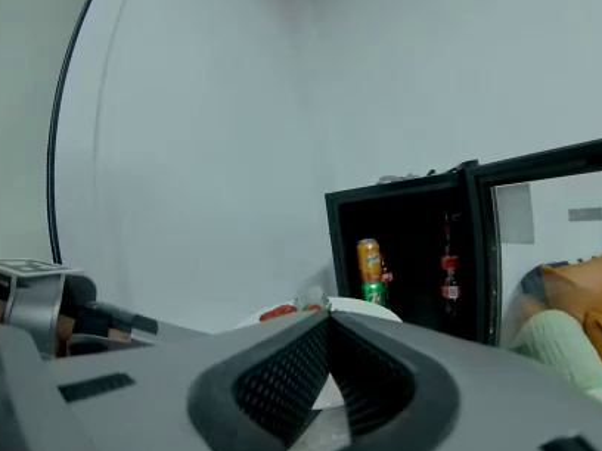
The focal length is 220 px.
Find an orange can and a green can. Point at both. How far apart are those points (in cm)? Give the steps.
Orange can: at (369, 254), depth ≈ 55.5 cm
Green can: at (372, 291), depth ≈ 55.0 cm
Difference across the image ≈ 9.7 cm
Depth difference = 55.5 - 55.0 = 0.5 cm
Total distance = √(difference across the image² + depth difference²) = √(9.7² + 0.5²) = 9.7 cm
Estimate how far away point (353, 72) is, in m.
0.91
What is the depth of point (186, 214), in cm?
53.4
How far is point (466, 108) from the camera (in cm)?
70.7
